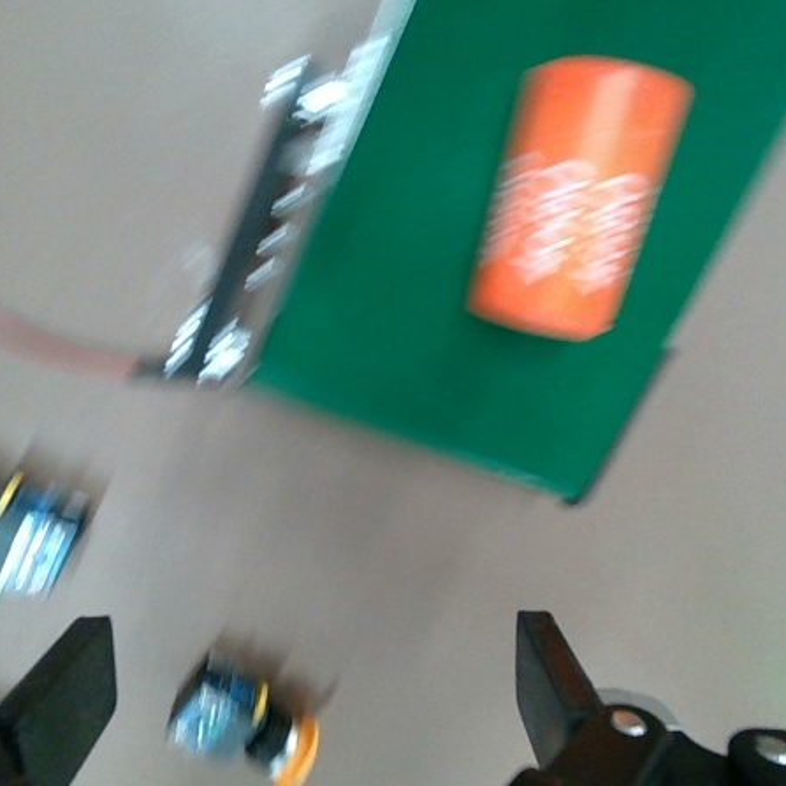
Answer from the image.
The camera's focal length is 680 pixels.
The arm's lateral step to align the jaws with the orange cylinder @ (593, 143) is 3.5 inches to the right.
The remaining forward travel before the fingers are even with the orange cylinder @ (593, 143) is 3.0 inches.
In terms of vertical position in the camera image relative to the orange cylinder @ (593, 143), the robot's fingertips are further down.
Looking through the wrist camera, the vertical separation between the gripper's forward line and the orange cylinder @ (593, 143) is 5.2 inches up.
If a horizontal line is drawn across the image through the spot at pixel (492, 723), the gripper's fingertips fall above it.
